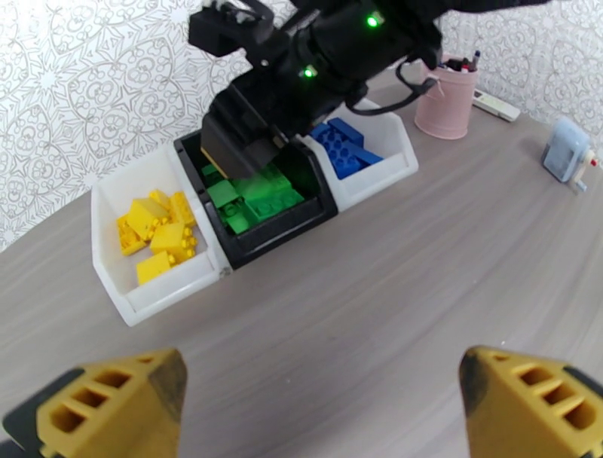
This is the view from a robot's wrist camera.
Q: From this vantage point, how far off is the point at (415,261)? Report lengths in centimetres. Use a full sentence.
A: Seen from the camera, the point at (415,261) lies at a depth of 30.6 centimeters.
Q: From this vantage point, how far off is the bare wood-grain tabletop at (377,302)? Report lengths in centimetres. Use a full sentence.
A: Seen from the camera, the bare wood-grain tabletop at (377,302) lies at a depth of 27.9 centimeters.
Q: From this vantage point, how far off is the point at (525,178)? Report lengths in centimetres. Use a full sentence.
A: Seen from the camera, the point at (525,178) lies at a depth of 38.0 centimeters.
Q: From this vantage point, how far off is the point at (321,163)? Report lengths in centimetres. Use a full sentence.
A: Seen from the camera, the point at (321,163) lies at a depth of 31.2 centimeters.
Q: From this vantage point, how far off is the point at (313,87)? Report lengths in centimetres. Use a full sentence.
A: Seen from the camera, the point at (313,87) lies at a depth of 19.2 centimeters.
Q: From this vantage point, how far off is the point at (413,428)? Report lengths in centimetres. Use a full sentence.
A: Seen from the camera, the point at (413,428) lies at a depth of 19.6 centimeters.
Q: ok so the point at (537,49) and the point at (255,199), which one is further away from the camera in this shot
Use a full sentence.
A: Between the point at (537,49) and the point at (255,199), the greater distance from the camera belongs to the point at (537,49).
